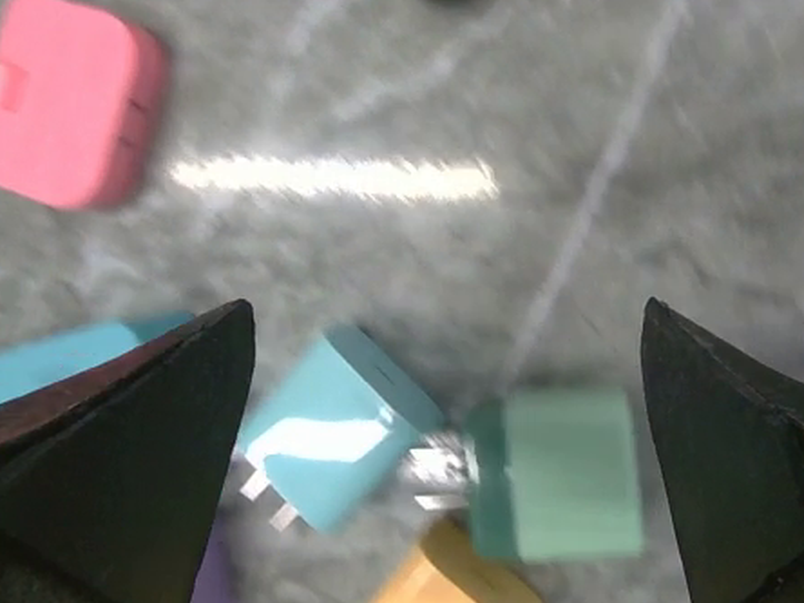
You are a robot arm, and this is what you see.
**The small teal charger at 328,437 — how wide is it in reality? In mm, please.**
47

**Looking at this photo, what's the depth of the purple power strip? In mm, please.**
221

